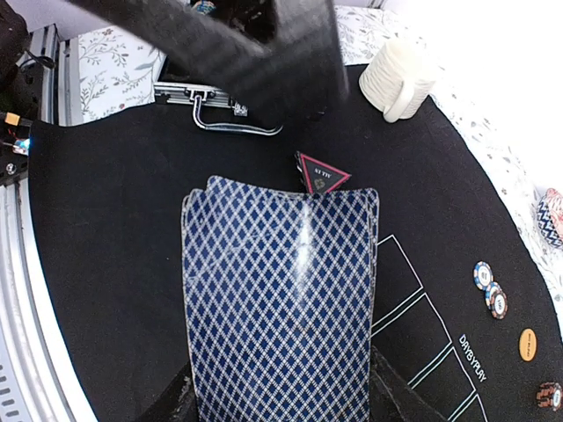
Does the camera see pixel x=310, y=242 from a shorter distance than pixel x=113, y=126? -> Yes
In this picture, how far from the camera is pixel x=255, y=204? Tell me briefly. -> 88 mm from the camera.
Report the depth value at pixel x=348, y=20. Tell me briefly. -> That's 515 mm.
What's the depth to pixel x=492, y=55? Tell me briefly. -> Pixel x=492, y=55 sits about 456 mm away.
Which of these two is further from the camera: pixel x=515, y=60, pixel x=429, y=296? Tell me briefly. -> Looks like pixel x=515, y=60.
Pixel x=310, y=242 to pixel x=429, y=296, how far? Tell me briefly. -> Somewhere around 280 mm.
